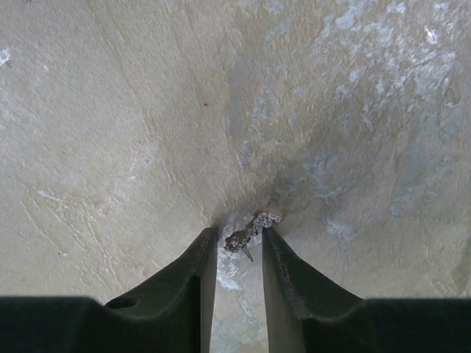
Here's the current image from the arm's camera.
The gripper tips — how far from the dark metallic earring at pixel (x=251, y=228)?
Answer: About 0.006 m straight-line.
